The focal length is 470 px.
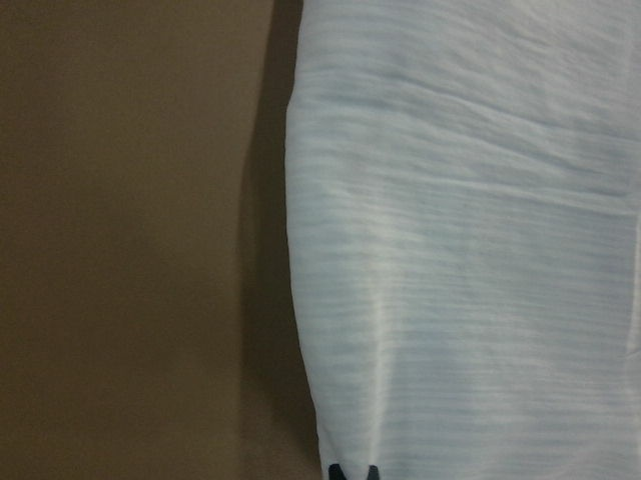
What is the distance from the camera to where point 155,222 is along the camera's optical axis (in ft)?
0.546

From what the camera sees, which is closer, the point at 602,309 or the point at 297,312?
the point at 297,312

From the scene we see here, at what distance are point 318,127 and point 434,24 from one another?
0.063m

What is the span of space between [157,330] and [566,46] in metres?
0.207

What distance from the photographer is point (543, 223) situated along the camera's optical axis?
0.201 meters

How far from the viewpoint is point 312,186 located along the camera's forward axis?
0.164 meters

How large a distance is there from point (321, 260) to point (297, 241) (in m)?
0.010

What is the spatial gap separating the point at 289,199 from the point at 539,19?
138 mm

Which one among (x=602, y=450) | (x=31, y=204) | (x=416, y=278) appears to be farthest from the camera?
(x=602, y=450)

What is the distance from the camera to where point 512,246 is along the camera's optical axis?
0.197m

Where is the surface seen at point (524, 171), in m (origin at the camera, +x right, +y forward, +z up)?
(0.086, 0.198, 0.030)

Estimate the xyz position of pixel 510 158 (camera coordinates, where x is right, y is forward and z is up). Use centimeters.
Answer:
(7.9, 19.5, 3.5)

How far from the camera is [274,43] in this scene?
17.6cm

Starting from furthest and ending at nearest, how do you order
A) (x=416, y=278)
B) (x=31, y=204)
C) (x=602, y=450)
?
(x=602, y=450), (x=416, y=278), (x=31, y=204)

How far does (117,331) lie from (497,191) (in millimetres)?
157

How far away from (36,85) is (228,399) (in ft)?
0.423

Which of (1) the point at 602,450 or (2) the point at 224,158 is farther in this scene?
(1) the point at 602,450

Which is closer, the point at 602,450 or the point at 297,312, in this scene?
the point at 297,312

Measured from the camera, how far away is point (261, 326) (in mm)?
175

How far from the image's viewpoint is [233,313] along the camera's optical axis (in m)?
0.173

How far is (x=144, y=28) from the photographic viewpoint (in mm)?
166

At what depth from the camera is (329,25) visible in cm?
16.5

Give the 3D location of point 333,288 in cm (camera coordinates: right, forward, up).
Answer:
(0.4, 16.0, -1.6)
